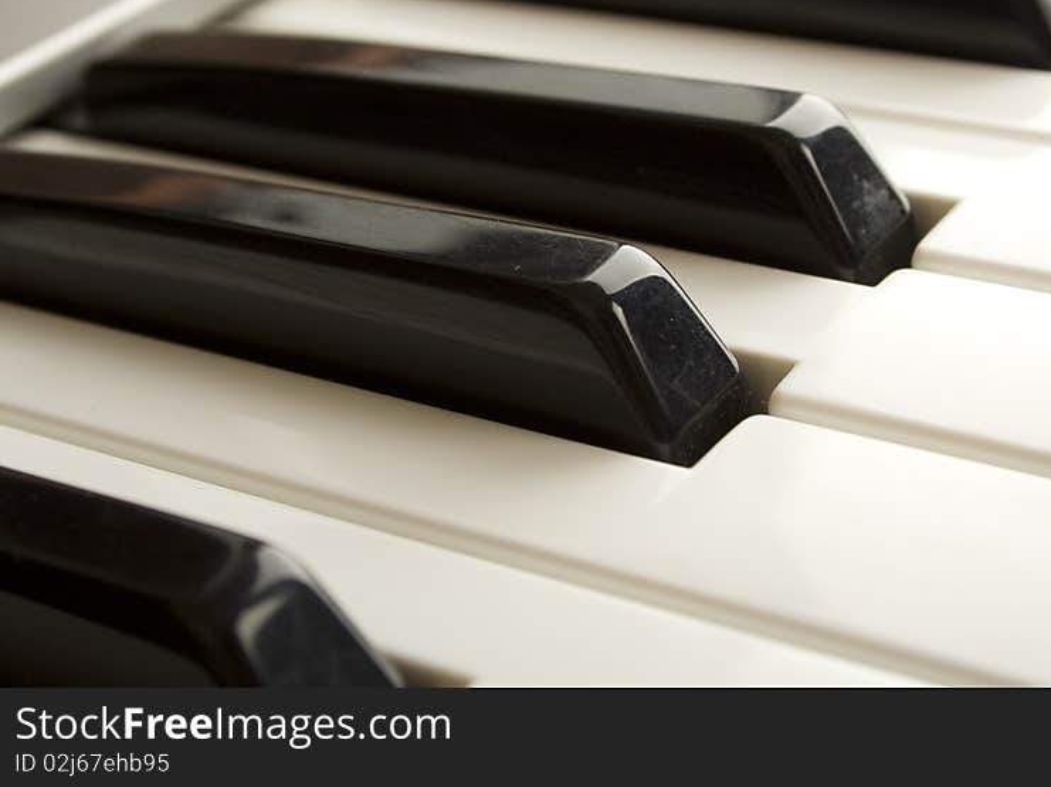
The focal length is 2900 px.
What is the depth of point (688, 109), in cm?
25.9
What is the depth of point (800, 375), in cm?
23.6
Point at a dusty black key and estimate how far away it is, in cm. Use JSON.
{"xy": [525, 145], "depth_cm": 26.6}
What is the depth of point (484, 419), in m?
0.239
